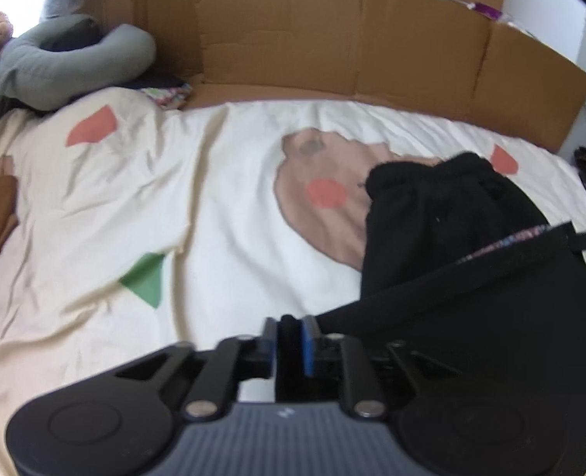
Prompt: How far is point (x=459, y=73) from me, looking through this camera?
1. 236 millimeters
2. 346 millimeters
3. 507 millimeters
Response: 2

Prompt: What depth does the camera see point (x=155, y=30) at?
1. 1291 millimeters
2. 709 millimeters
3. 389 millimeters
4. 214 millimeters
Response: 3

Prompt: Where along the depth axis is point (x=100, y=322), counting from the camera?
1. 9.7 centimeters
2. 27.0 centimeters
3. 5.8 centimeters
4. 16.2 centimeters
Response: 4

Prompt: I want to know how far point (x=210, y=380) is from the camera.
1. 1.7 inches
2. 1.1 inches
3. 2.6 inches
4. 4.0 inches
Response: 3

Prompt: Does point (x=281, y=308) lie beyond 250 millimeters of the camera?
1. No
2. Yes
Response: 1

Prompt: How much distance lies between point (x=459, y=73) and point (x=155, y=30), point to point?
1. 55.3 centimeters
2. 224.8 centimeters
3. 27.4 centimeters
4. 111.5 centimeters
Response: 1

